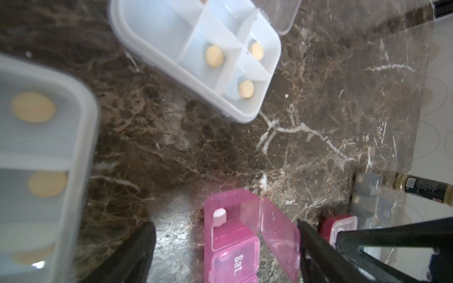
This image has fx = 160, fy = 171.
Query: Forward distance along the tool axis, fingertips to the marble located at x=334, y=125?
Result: 121 mm
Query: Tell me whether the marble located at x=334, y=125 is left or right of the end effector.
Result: Right
